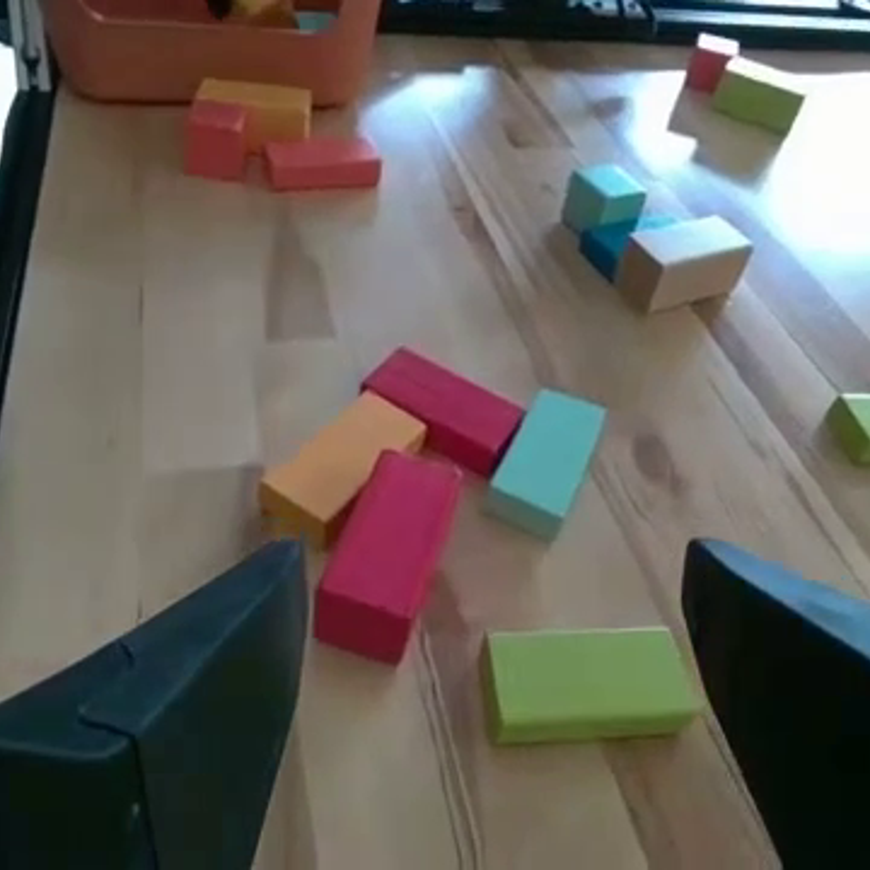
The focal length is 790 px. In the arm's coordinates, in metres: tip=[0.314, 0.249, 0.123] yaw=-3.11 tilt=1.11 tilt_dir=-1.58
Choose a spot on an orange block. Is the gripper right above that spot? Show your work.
Orange block: pixel (310, 484)
Where the gripper would land: (429, 855)
Error right in the picture ≈ -0.043 m
Error up in the picture ≈ 0.110 m
Picture right, in the arm's axes = (cos(yaw), sin(yaw)) = (cos(-3.11), sin(-3.11)) = (-1.000, -0.032)
Picture up, in the arm's axes = (-sin(yaw), cos(yaw)) = (0.032, -1.000)
Move = error right × picture right + error up × picture up = -0.043 × (-1.000, -0.032) + 0.110 × (0.032, -1.000) = (0.047, -0.109) m
New position = tip + move = (0.314, 0.249) + (0.047, -0.109) = (0.361, 0.140) m
Length of the move = √(0.047² + (-0.109)²) = 0.119 m
Lined up (within 0.02 m)? 0.119 ≥ 0.02, so no
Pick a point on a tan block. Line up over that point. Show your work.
Tan block: pixel (687, 257)
Where the gripper would land: (429, 855)
Error right in the picture ≈ 0.120 m
Error up in the picture ≈ 0.256 m
Picture right, in the arm's axes = (cos(yaw), sin(yaw)) = (cos(-3.11), sin(-3.11)) = (-1.000, -0.032)
Picture up, in the arm's axes = (-sin(yaw), cos(yaw)) = (0.032, -1.000)
Move = error right × picture right + error up × picture up = 0.120 × (-1.000, -0.032) + 0.256 × (0.032, -1.000) = (-0.112, -0.260) m
New position = tip + move = (0.314, 0.249) + (-0.112, -0.260) = (0.202, -0.011) m
Length of the move = √((-0.112)² + (-0.260)²) = 0.283 m
Lined up before moving (within 0.02 m)? 0.283 ≥ 0.02, so no
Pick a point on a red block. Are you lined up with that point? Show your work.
Red block: pixel (370, 600)
Where the gripper would land: (429, 855)
Error right in the picture ≈ -0.020 m
Error up in the picture ≈ 0.060 m
Picture right, in the arm's axes = (cos(yaw), sin(yaw)) = (cos(-3.11), sin(-3.11)) = (-1.000, -0.032)
Picture up, in the arm's axes = (-sin(yaw), cos(yaw)) = (0.032, -1.000)
Move = error right × picture right + error up × picture up = -0.020 × (-1.000, -0.032) + 0.060 × (0.032, -1.000) = (0.022, -0.059) m
New position = tip + move = (0.314, 0.249) + (0.022, -0.059) = (0.336, 0.190) m
Length of the move = √(0.022² + (-0.059)²) = 0.063 m
Lined up (within 0.02 m)? 0.063 ≥ 0.02, so no
